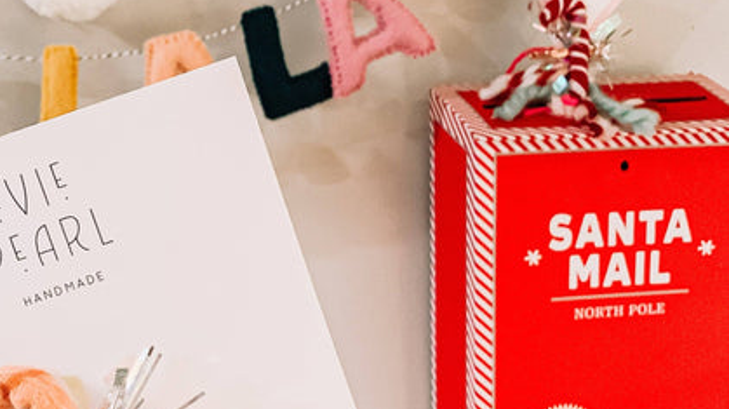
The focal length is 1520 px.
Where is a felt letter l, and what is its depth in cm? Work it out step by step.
Location: (275, 68)
Edges: (244, 13), (303, 107)
Size in the image = √((303 - 244)² + (107 - 13)²) = 111 px
Physical size ≈ 6.5 cm
Distance from the camera = focal length · physical size / size in the image = 1520 · 6.5 / 111 = 89.0 cm
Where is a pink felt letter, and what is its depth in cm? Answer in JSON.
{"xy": [376, 39], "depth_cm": 88.8}
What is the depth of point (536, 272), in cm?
91.0
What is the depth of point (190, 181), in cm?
85.0
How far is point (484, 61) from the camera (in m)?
0.974
